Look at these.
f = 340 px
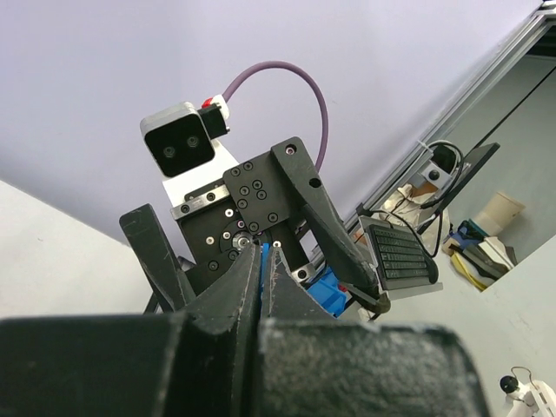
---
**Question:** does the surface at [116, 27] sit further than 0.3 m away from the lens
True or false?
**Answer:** true

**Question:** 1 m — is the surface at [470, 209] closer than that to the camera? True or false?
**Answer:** false

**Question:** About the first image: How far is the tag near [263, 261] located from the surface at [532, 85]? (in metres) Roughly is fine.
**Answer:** 4.39 m

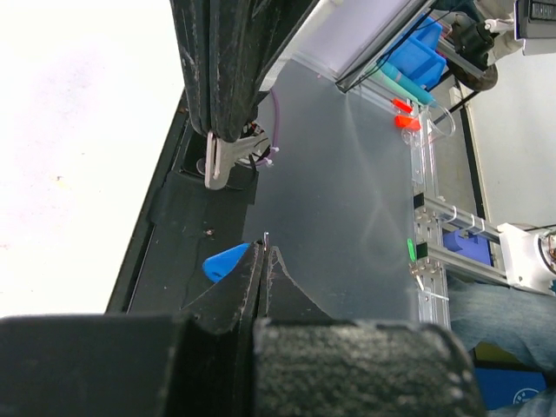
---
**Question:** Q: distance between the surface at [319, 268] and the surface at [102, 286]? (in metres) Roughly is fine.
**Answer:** 0.33 m

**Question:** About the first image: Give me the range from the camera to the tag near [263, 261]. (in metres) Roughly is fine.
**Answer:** 0.12 m

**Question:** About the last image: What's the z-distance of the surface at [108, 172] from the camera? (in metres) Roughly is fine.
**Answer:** 0.47 m

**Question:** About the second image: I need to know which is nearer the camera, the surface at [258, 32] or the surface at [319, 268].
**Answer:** the surface at [258, 32]

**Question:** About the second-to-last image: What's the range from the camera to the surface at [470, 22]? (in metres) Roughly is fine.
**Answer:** 0.66 m

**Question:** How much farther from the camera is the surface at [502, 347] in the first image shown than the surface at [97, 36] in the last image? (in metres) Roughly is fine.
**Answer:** 1.62 m

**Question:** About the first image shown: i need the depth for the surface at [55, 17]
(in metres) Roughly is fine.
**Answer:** 0.65 m

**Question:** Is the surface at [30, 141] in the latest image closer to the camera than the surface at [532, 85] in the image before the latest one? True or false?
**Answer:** true

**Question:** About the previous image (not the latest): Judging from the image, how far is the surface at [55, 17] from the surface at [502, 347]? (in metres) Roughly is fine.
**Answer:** 2.69 m

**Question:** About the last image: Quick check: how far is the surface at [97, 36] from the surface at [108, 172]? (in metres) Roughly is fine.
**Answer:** 0.23 m

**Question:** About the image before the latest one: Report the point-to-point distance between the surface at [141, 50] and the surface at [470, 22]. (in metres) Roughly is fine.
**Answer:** 0.65 m

